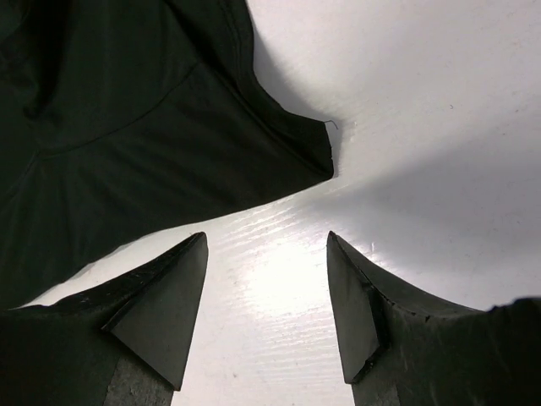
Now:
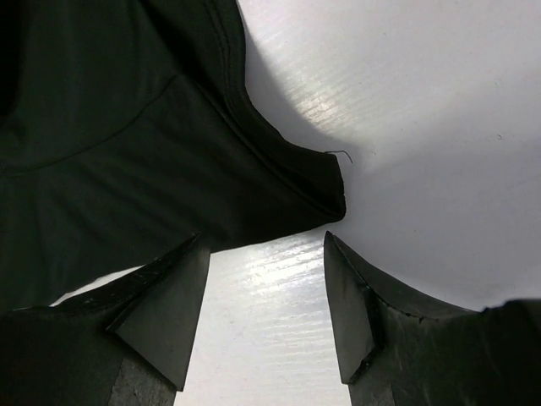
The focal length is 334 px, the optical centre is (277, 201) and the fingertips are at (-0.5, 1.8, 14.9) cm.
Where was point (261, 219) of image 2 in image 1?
[264, 182]
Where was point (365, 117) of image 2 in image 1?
[348, 94]
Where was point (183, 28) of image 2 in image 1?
[203, 26]
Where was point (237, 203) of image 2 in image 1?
[244, 169]
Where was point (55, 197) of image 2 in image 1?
[83, 175]
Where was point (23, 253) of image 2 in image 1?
[48, 229]
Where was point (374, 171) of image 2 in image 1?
[355, 138]
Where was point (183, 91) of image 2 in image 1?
[202, 77]
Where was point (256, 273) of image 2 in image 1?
[258, 233]
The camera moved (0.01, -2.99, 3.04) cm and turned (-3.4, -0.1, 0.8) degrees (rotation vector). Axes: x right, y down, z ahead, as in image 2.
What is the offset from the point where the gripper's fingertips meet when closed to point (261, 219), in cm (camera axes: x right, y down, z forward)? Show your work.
Match in image 1: (264, 182)
Lens distortion: small
Without the rotation = (264, 182) rotated by (3.4, 0.1, -0.8) degrees = (264, 162)
Shift in y = 162 - 219 = -57 px
Pixels from centre = 162 - 201 = -39 px
Depth = (focal length * move down - pixels from centre * move ahead) / shift = (334 * (-2.99) - (-39) * 3.04) / (-57) = (-998.66 - (-118.56)) / (-57) = -880.1 / (-57) = 15.4 cm
Right of the camera = (x - centre x) * depth / focal length = (261 - 277) * 15.4 / 334 = -0.7 cm
Down from the camera = (y - centre y) * depth / focal length = (219 - 201) * 15.4 / 334 = 0.8 cm
Offset = (right, down, depth) - fingertips = (-0.7, 0.8, 15.4) - (-0.5, 1.8, 14.9) = (-0.2, -1.0, 0.5) cm
Between the fingers? maybe
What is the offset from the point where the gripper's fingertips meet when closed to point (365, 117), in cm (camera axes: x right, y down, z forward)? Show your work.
Match in image 1: (348, 94)
Lens distortion: small
Without the rotation = (348, 94) rotated by (3.4, 0.1, -0.8) degrees = (348, 71)
Shift in y = 71 - 117 = -46 px
Pixels from centre = 71 - 201 = -130 px
Depth = (focal length * move down - pixels from centre * move ahead) / shift = (334 * (-2.99) - (-130) * 3.04) / (-46) = (-998.66 - (-395.2)) / (-46) = -603.46 / (-46) = 13.1 cm
Right of the camera = (x - centre x) * depth / focal length = (365 - 277) * 13.1 / 334 = 3.5 cm
Down from the camera = (y - centre y) * depth / focal length = (117 - 201) * 13.1 / 334 = -3.3 cm
Offset = (right, down, depth) - fingertips = (3.5, -3.3, 13.1) - (-0.5, 1.8, 14.9) = (4.0, -5.1, -1.8) cm
Between the fingers? no
